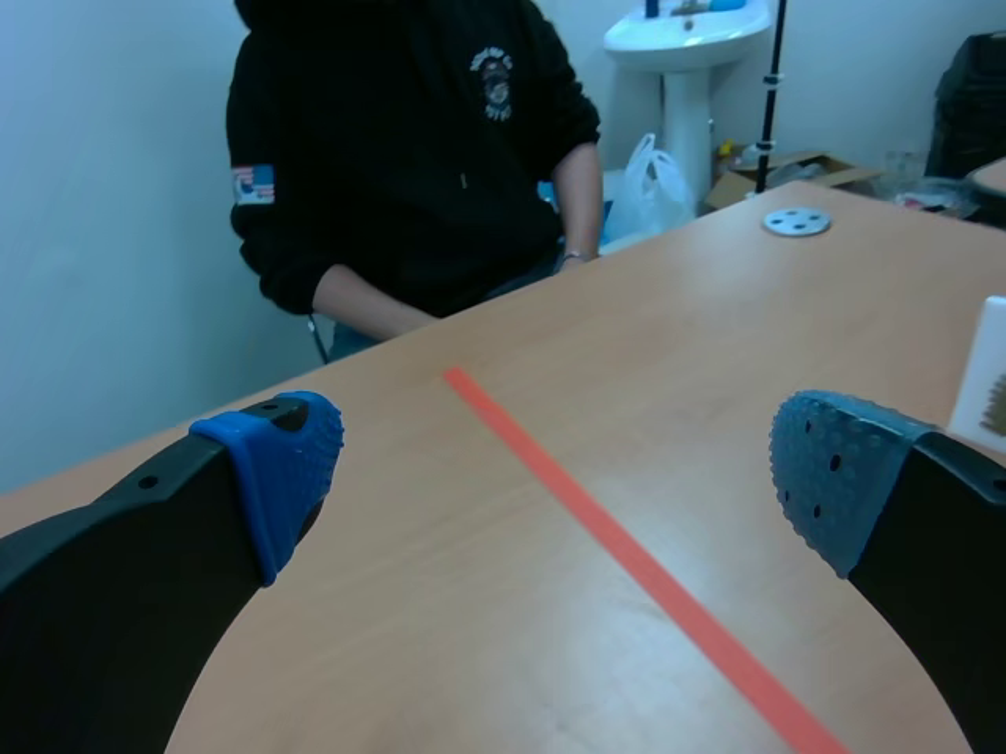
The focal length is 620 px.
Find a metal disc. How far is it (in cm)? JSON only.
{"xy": [797, 220], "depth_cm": 73.9}
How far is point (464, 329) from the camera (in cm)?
64.1
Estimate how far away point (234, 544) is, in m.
0.092
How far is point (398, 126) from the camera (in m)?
0.781
